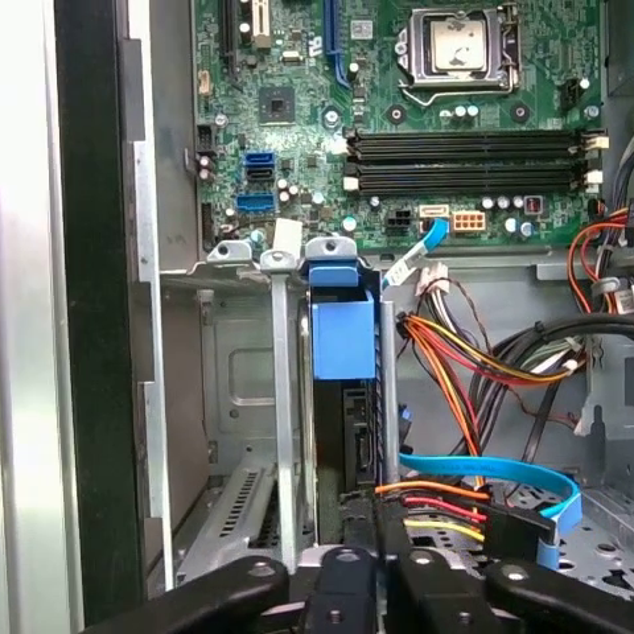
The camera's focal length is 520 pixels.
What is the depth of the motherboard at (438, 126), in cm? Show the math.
Real span ≈ 24.6 cm
Edges: (196, 126), (600, 126)
Apparent span = 600 - 196 = 404 px
Distance from the camera = focal length · real span / apparent span = 520 · 24.6 / 404 = 31.7 cm
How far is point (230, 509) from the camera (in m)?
0.260
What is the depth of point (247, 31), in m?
0.306
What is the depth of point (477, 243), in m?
0.323
